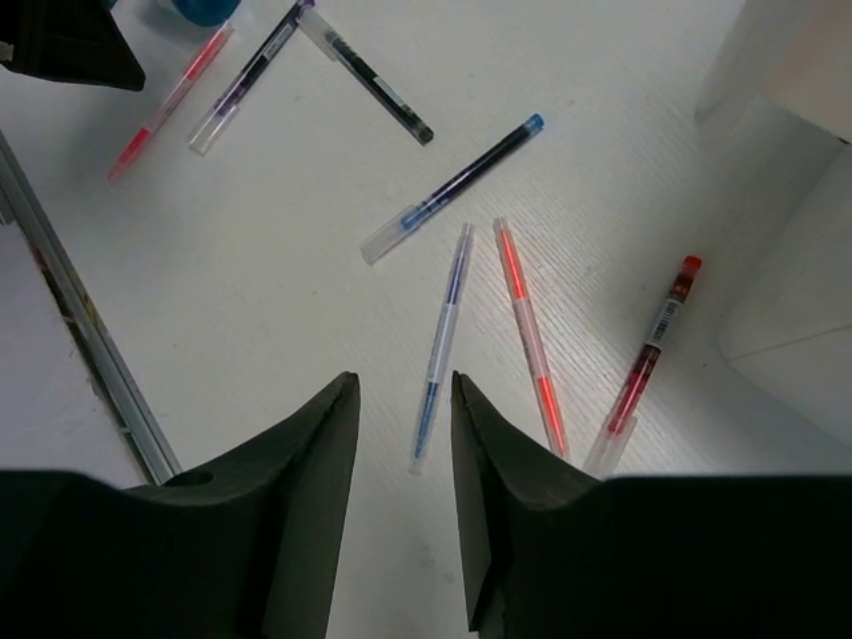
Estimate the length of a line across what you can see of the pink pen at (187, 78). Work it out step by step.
Physical size ≈ 14.7 cm
Opposite edges: (110, 180), (230, 24)
Size in pixels = √((230 − 110)² + (180 − 24)²) = 197 px
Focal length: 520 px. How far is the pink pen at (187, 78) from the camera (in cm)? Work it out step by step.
Depth = focal length × physical size ÷ size in pixels = 520 × 14.7 ÷ 197 = 38.8 cm
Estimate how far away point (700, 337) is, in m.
0.29
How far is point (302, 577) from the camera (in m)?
0.08
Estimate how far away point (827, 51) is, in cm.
12.5
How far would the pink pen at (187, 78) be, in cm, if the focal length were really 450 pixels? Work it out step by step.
Depth = focal length × physical size ÷ size in pixels = 450 × 14.7 ÷ 197 = 33.6 cm
